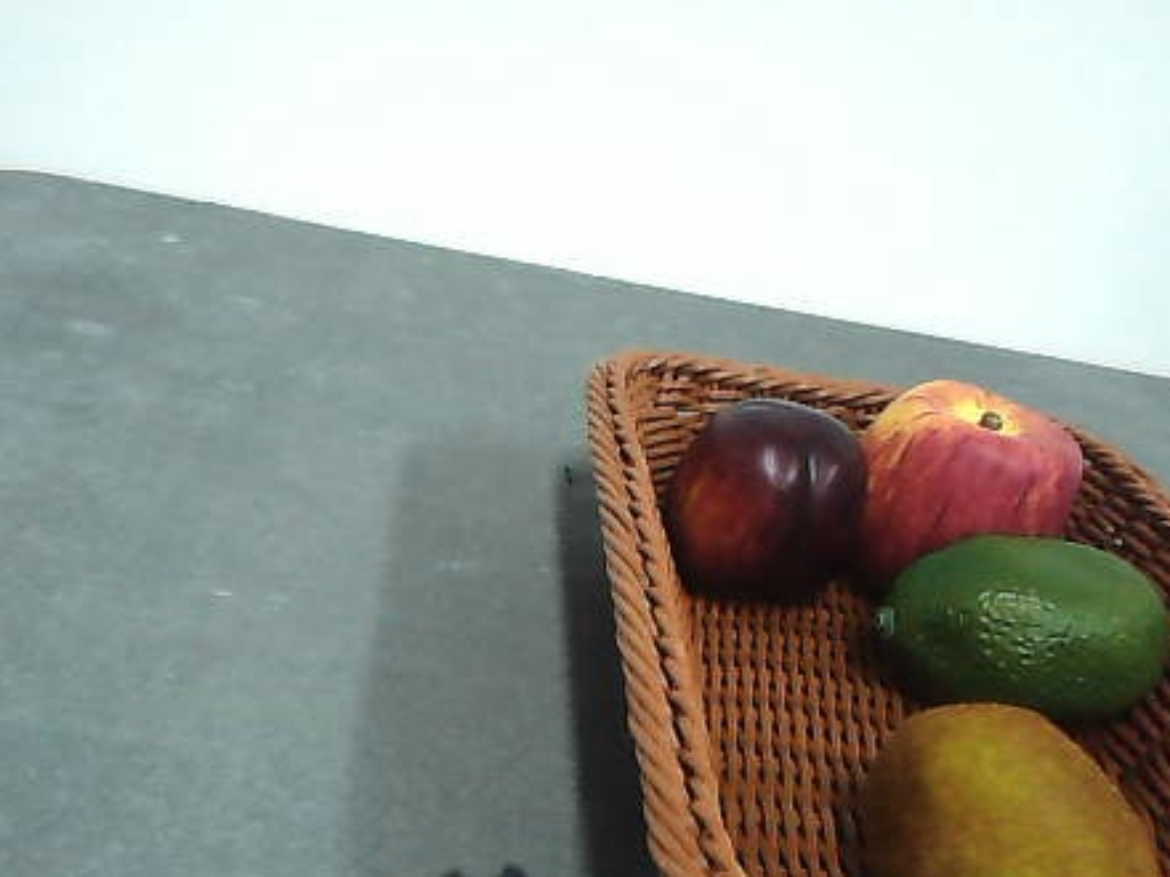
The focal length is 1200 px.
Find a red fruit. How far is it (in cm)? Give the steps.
Pixel: (971, 466)
Opposite edges: (866, 492), (1072, 438)
Size in pixels = sqrt((1072 - 866)^2 + (492 - 438)^2) = 213 px
Physical size ≈ 6.6 cm
Distance from the camera = focal length * physical size / size in pixels = 1200 * 6.6 / 213 = 37.2 cm
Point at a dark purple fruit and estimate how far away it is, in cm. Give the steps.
Pixel: (764, 495)
Opposite edges: (755, 600), (775, 399)
Size in pixels = sqrt((775 - 755)^2 + (600 - 399)^2) = 202 px
Physical size ≈ 6.5 cm
Distance from the camera = focal length * physical size / size in pixels = 1200 * 6.5 / 202 = 38.6 cm
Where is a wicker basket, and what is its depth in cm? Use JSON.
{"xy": [679, 668], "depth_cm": 26.9}
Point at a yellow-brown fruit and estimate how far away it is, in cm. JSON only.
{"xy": [1011, 838], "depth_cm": 25.8}
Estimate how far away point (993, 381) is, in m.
0.689
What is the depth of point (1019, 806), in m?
0.262
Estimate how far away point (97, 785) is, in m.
0.293
